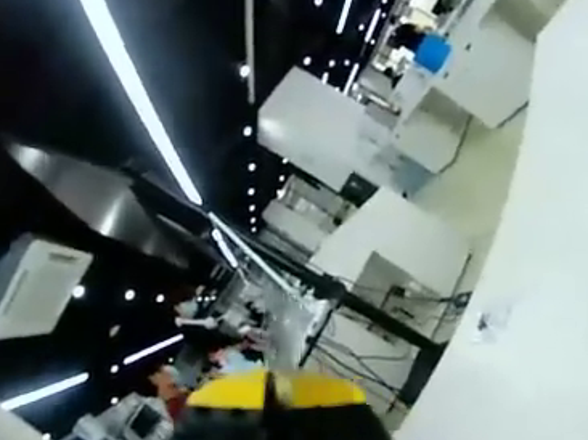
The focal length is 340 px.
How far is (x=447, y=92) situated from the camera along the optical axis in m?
2.552

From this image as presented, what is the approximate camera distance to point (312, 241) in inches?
199.94

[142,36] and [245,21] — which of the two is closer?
[142,36]

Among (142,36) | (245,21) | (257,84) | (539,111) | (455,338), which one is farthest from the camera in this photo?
(257,84)

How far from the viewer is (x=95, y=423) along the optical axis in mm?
3897

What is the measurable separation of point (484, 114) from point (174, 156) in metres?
2.992

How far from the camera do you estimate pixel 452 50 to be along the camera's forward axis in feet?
7.828

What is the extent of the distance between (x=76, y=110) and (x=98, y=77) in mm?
293

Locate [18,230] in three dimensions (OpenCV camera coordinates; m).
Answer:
(-2.126, 0.078, 1.968)

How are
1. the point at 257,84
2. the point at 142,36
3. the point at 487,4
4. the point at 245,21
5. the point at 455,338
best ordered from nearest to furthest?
the point at 455,338, the point at 487,4, the point at 142,36, the point at 245,21, the point at 257,84

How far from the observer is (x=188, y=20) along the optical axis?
2517 mm

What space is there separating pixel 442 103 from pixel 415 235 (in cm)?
223.3

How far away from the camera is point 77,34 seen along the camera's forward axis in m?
1.622

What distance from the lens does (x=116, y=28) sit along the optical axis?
1.547m

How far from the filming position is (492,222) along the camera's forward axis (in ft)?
6.333

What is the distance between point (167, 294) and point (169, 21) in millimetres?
3919

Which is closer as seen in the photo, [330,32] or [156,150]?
[156,150]

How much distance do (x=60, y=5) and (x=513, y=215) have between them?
7.740ft

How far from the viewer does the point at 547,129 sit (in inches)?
18.80

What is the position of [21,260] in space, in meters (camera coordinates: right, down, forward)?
(-1.953, 0.295, 1.831)

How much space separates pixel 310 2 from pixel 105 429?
7155 millimetres

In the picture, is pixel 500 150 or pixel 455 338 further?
pixel 500 150

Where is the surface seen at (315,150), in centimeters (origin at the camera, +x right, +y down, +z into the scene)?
(29.9, -95.4, 453.6)
